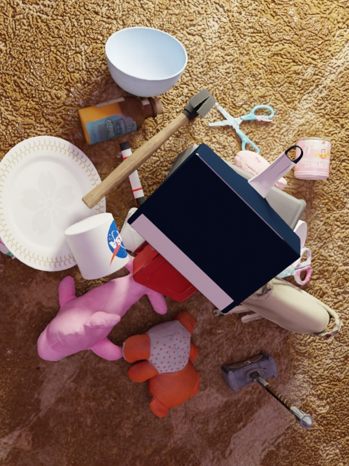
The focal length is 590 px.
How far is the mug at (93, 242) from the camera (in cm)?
108.4
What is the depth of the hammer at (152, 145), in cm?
109.3
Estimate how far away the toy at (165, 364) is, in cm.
113.0
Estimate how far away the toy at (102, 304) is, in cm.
109.5
